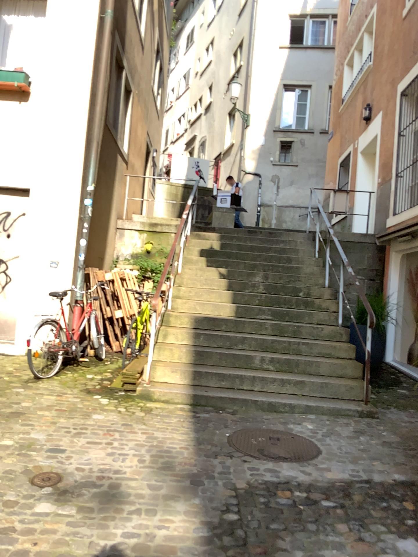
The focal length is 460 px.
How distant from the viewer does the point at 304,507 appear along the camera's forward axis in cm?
262

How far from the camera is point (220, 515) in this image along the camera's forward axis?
2477 millimetres

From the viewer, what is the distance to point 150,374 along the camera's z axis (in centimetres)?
480

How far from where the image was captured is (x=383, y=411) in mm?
4730

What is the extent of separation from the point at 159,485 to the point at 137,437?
771 mm

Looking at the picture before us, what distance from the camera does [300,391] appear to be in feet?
15.8

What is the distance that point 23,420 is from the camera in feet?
12.0

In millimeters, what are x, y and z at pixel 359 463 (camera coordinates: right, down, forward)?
(1062, 1328, 3289)

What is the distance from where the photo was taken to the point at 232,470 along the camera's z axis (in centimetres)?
307

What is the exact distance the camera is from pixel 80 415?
3.85 m

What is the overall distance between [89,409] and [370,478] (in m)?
2.33

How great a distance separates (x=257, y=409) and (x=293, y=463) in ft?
4.06

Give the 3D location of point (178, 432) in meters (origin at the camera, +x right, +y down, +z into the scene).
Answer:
(-0.25, 1.24, 3.67)

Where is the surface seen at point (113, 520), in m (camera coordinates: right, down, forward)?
(-0.49, 1.24, 2.35)

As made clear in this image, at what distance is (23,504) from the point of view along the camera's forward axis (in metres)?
2.44
